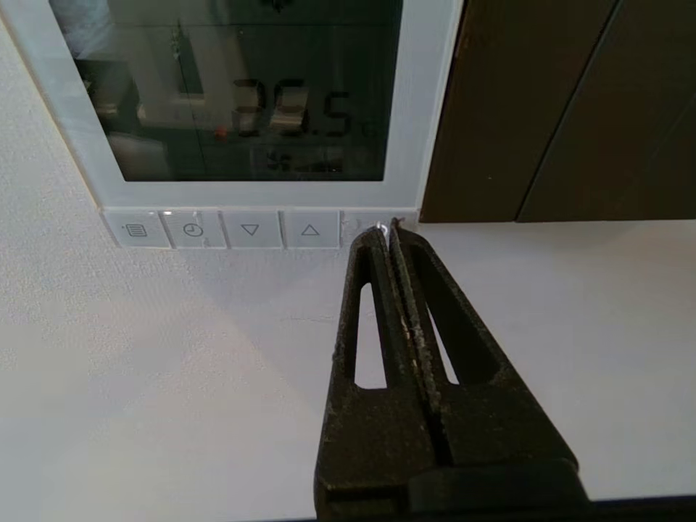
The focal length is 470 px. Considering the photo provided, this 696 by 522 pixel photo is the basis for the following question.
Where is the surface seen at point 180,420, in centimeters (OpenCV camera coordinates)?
(-10.3, 9.9, 28.1)

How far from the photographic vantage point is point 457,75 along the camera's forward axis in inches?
3.70

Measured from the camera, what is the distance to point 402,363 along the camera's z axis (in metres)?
0.09

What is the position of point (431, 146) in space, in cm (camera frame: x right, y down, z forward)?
(1.8, -2.5, 10.3)

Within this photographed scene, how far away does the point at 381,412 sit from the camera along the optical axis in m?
0.08

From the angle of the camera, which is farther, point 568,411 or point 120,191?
point 568,411

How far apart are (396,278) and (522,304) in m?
0.10

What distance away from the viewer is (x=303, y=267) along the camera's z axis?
16.9 centimetres

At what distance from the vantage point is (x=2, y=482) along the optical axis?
35.0cm

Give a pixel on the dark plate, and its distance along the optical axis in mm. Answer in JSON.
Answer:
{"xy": [581, 109], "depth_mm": 103}

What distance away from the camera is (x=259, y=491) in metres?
0.38

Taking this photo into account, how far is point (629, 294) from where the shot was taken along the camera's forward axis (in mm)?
191

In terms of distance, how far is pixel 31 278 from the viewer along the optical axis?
6.76 inches

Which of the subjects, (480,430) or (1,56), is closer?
(480,430)

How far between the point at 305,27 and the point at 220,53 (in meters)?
0.02

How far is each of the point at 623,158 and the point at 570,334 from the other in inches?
4.60

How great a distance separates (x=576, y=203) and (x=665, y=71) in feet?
0.12

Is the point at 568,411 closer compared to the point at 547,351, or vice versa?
the point at 547,351

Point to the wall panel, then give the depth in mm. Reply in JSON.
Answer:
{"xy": [428, 109], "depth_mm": 97}
